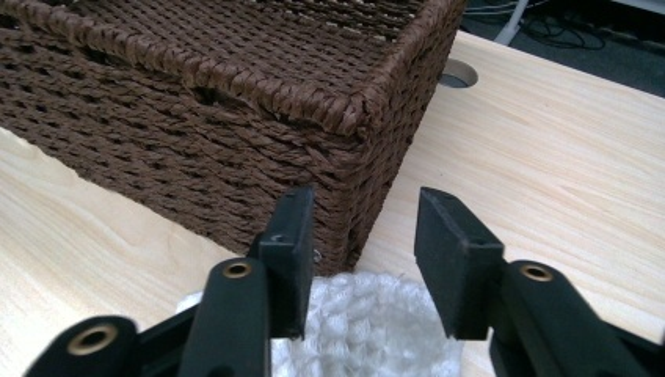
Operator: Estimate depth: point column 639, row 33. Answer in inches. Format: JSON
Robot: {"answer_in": 73.1}
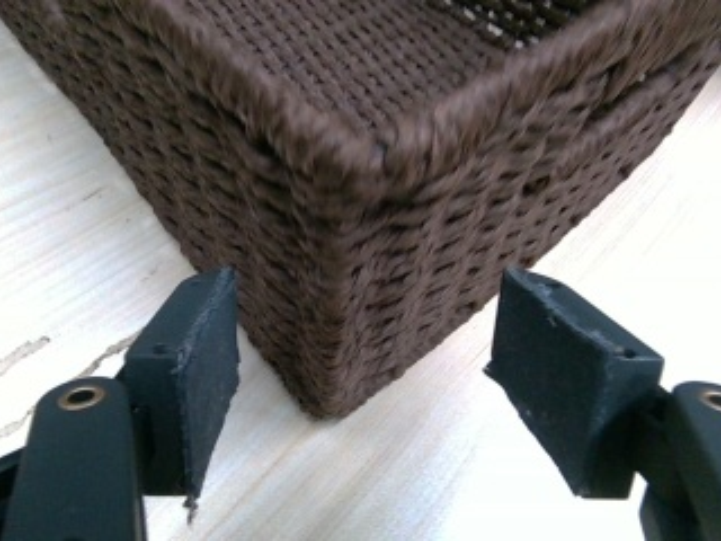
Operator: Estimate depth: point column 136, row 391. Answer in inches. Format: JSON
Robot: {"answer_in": 2.5}
